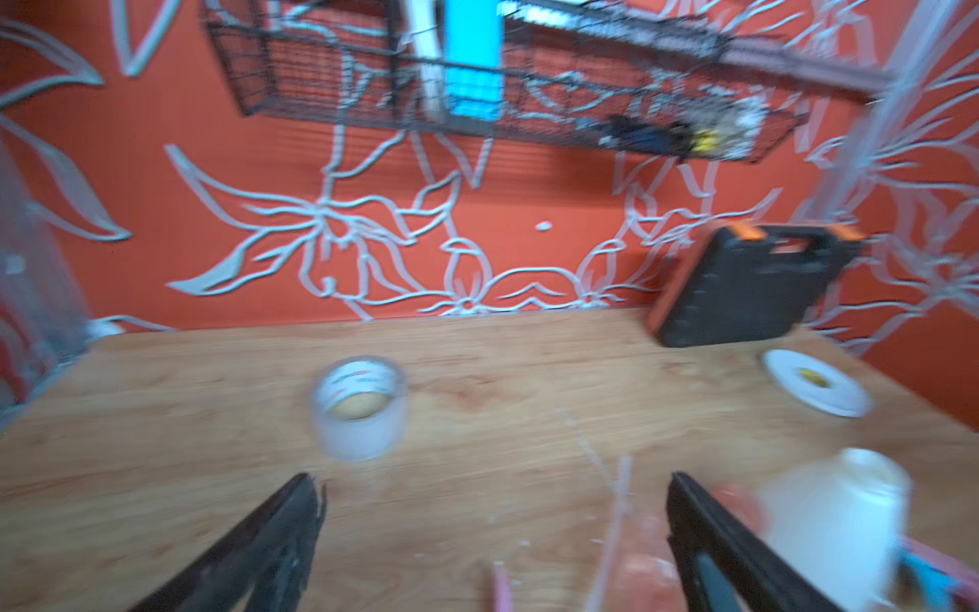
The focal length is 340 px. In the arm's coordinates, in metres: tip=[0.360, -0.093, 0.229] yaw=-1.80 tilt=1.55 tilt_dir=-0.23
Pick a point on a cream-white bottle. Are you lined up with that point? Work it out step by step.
Cream-white bottle: at (831, 519)
Spot straight below the gripper: below the image
Error right in the image: about 0.222 m
Error up in the image: about 0.066 m
Image right, in the arm's axes = (cos(yaw), sin(yaw)) = (cos(-1.80), sin(-1.80)) = (-0.227, -0.974)
Image up, in the arm's axes = (-sin(yaw), cos(yaw)) = (0.974, -0.227)
Move = error right * image right + error up * image up = 0.222 * (-0.227, -0.974) + 0.066 * (0.974, -0.227) = (0.014, -0.231) m
New position = tip + move = (0.360, -0.093) + (0.014, -0.231) = (0.374, -0.324) m
Length of the move = sqrt(0.014^2 + (-0.231)^2) = 0.231 m
Lined up (within 0.02 m)? 0.231 >= 0.02, so no
